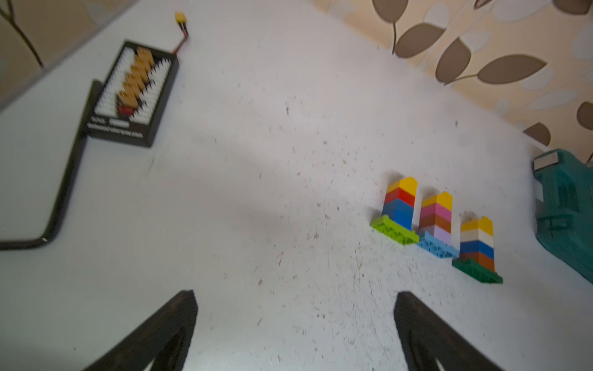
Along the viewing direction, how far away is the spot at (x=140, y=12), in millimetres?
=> Depth: 335 millimetres.
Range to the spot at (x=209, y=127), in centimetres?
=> Approximately 30.2 centimetres.
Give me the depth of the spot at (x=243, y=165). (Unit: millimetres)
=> 297 millimetres from the camera.
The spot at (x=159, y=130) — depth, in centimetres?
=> I'd estimate 27.9 centimetres.
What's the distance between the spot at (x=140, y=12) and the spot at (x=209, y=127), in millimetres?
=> Estimated: 227 millimetres.
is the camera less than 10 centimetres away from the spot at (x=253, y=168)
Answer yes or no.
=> no
